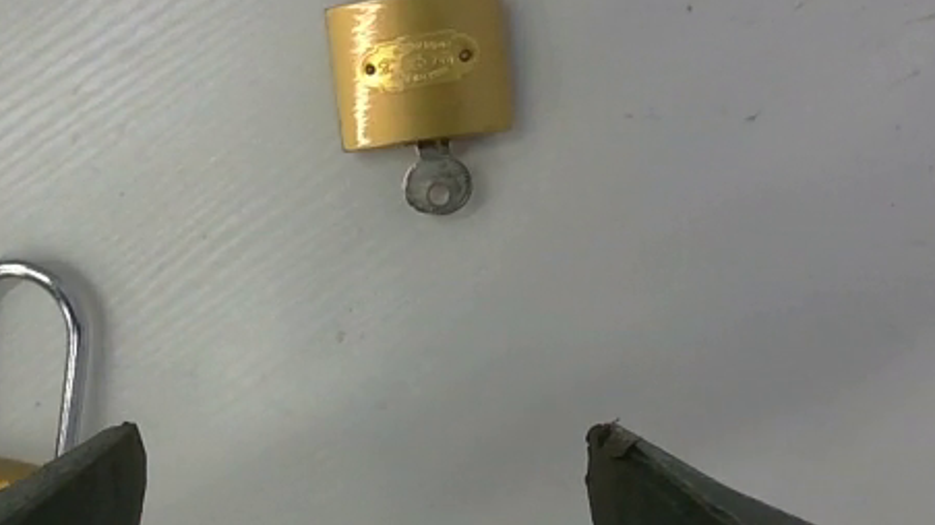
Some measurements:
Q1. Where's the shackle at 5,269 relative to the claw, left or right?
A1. The shackle at 5,269? left.

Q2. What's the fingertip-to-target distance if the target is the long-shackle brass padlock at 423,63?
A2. The gap is 0.118 meters.

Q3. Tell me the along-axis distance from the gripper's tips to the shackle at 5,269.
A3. Around 0.100 meters to go.

